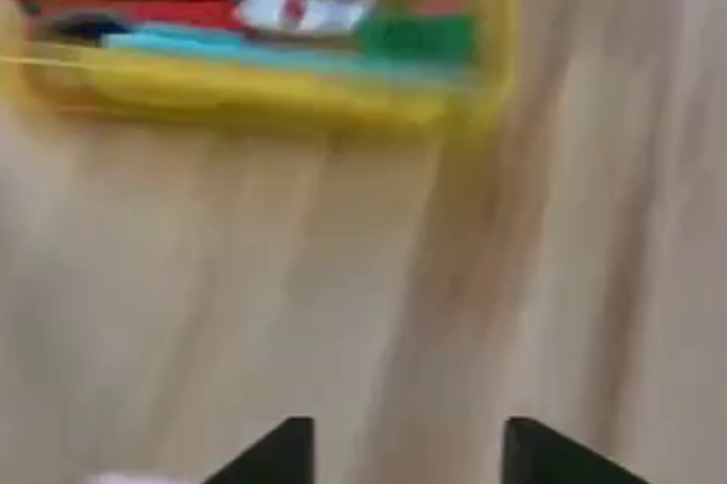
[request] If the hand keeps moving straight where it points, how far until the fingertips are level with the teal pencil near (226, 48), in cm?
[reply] About 20.2 cm.
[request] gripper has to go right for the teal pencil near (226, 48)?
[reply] No
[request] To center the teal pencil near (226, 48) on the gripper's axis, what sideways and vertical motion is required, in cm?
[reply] Left: 6.0 cm, up: 5.9 cm.
